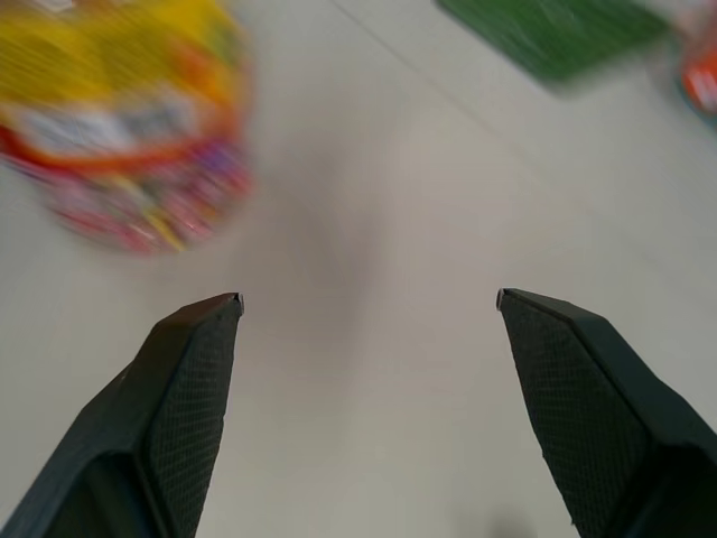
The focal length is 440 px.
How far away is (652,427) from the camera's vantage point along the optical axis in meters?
0.06

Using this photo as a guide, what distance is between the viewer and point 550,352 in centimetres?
8.0

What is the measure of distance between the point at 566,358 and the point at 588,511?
24 mm

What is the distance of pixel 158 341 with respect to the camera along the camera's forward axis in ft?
0.24

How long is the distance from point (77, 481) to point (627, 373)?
3.00 inches

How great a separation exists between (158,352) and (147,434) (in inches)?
0.61

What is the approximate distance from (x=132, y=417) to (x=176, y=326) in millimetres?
19

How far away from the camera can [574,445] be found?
0.234 ft

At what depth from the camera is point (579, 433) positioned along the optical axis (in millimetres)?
70

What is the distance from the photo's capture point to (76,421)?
0.200ft

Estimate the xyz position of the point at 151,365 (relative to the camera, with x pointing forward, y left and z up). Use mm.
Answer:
(67, 31, -15)

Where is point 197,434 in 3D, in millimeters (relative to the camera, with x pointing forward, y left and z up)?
(73, 26, -28)

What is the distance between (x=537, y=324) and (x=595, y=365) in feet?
0.06

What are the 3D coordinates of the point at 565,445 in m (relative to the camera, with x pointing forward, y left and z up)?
(0.074, -0.036, -0.030)

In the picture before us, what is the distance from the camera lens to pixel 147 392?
63 mm

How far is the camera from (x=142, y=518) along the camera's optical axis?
0.06 meters

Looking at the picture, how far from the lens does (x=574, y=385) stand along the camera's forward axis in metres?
0.07

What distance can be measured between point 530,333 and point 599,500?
0.105 ft
